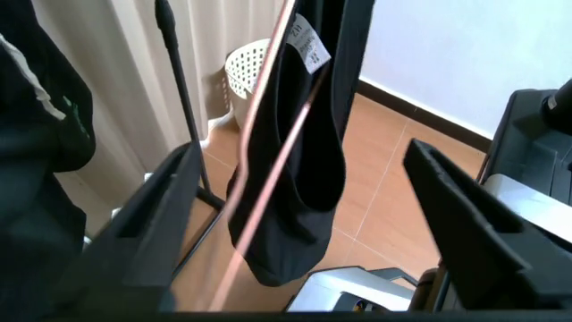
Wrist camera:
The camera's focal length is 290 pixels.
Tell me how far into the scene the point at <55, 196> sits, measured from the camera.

44.8 cm

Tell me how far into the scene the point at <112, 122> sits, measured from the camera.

91.0 cm

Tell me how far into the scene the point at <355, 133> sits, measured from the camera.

152.4 cm

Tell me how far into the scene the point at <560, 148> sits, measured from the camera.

38.3 cm

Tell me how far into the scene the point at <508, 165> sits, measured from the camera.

37.2 cm

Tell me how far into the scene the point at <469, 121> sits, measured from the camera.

144.5 cm

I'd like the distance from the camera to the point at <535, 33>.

105.6 cm

